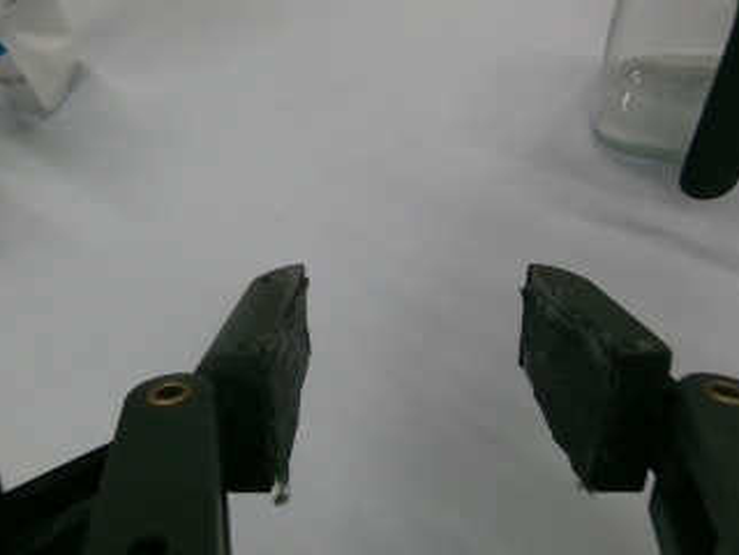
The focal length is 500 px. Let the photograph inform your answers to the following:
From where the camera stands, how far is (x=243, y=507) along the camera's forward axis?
13.9 cm

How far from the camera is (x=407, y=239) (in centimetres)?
18.8

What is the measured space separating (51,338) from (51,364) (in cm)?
1.2

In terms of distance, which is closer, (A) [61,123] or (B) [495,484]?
(B) [495,484]

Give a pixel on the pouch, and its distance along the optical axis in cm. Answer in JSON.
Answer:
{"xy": [8, 40], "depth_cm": 25.5}

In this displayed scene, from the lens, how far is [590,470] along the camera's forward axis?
2.95 inches

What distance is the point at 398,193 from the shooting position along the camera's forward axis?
203mm

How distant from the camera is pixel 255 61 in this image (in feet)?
0.93

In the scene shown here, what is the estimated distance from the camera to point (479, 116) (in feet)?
0.73

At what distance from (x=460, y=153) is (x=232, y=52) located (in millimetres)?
164

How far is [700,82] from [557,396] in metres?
0.20

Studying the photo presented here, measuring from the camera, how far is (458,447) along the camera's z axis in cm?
14.0

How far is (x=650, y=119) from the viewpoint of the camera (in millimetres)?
205

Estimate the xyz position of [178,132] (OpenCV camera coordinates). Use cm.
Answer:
(-9.5, -7.2, 25.2)

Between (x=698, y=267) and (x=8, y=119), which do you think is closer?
(x=698, y=267)

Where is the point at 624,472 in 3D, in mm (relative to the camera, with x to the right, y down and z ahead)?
(38, 29, 73)

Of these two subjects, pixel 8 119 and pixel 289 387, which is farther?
pixel 8 119

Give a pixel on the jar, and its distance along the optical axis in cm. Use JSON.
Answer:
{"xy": [682, 79], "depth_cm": 21.6}

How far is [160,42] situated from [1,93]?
99mm
